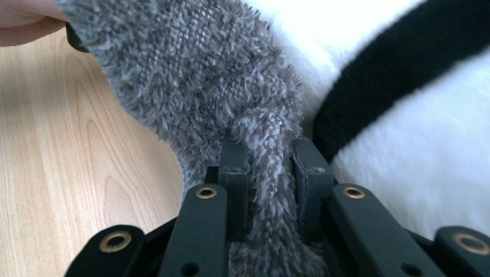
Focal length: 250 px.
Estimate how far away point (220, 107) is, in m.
0.10
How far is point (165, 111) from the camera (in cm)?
10.0
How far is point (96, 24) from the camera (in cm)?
8.6
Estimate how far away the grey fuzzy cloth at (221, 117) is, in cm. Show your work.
True span ≈ 5.8 cm
Endpoints: (172, 148), (293, 73)
Span in the image = √((293 - 172)² + (148 - 73)²) = 142 px
Distance = focal length × true span / span in the image = 250 × 5.8 / 142 = 10.2 cm
